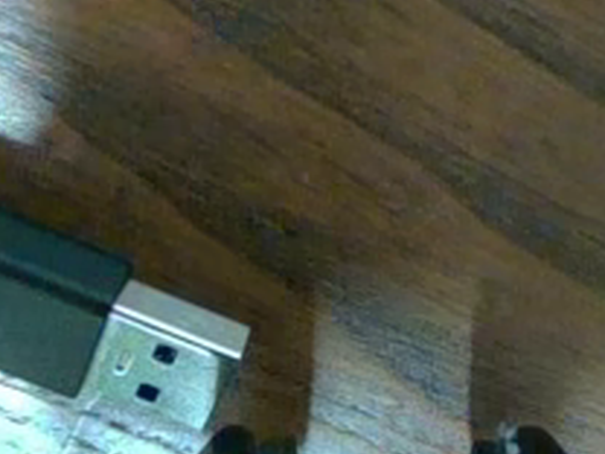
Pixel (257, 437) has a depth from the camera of 4.1 inches.
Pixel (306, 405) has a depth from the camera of 4.0 inches.
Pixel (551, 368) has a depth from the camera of 4.0 inches.
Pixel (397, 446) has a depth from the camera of 4.1 inches.
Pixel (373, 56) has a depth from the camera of 3.6 inches.
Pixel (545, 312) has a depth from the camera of 3.9 inches.
